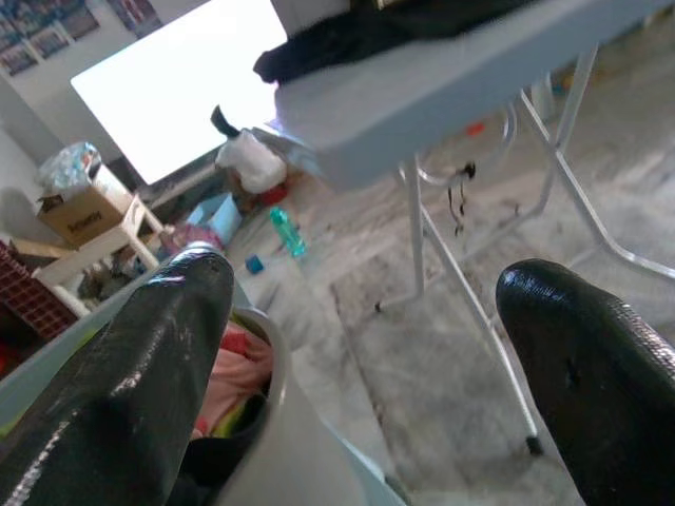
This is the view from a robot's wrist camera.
Which object, the spot at column 558, row 167 or the spot at column 175, row 367, has more distance to the camera?
Between the spot at column 558, row 167 and the spot at column 175, row 367, the more distant from the lens is the spot at column 558, row 167.

How far is the spot at column 558, row 167 from the spot at column 528, row 364?
Measured in 3D, the distance from the spot at column 558, row 167 to the spot at column 528, row 364 is 92.1 centimeters.

From where this photo was taken, how far away is the spot at column 213, row 443?
From the lens, the spot at column 213, row 443 is about 32.7 centimeters away.

Is distance camera to the spot at column 528, row 364 smaller than 20 centimeters?
Yes.

Between the spot at column 440, row 331 and the spot at column 662, row 320, which is nearer the lens?
Comparing how far the spot at column 662, row 320 and the spot at column 440, row 331 are from the camera, the nearer is the spot at column 662, row 320.

Is distance camera to the spot at column 471, row 449 smaller than 50 centimeters?
No.

